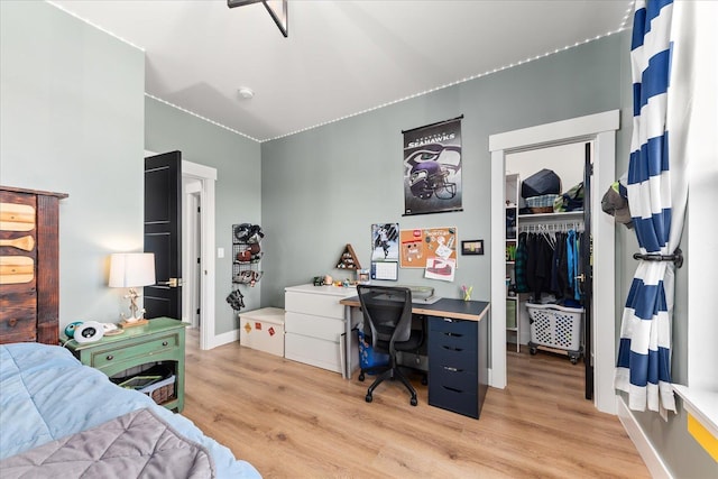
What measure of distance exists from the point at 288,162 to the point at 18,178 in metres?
2.50

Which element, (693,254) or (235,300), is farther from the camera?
(235,300)

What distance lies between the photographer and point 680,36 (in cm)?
128

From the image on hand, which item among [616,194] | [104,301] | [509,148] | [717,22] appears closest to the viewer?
[717,22]

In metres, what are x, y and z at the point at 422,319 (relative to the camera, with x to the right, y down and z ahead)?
(0.56, 0.70, 2.53)

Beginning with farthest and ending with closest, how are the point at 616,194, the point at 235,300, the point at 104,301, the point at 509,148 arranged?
the point at 235,300, the point at 509,148, the point at 104,301, the point at 616,194

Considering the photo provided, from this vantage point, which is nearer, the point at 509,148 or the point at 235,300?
the point at 509,148

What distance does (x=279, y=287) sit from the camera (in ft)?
12.8

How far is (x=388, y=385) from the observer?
2.57m

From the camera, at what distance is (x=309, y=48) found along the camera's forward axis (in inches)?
88.6

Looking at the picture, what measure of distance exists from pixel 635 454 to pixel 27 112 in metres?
4.14

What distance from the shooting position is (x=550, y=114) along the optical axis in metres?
2.32

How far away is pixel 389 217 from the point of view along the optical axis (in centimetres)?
306

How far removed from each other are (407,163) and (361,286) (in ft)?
4.60

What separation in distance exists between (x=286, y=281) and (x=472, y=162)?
265cm

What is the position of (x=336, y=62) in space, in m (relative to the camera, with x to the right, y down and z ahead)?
(-0.19, -1.49, 2.42)

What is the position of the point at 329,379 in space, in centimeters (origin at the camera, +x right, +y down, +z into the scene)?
(-28, 131, 269)

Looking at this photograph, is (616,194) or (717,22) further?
(616,194)

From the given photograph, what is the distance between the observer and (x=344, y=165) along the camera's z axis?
3381mm

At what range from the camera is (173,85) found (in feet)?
8.98

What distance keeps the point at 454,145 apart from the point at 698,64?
1.58 meters

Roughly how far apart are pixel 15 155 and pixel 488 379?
12.1 feet

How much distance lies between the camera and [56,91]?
1.86 meters
